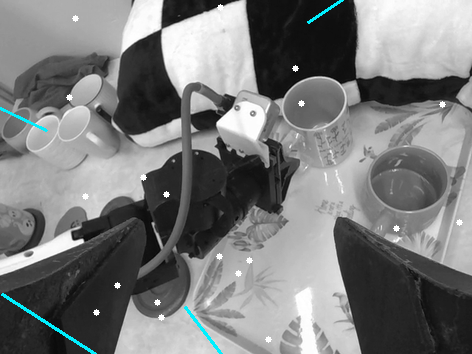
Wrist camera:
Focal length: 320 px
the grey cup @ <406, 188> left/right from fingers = Right 231 mm.
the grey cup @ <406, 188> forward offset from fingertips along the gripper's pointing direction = 199 mm.
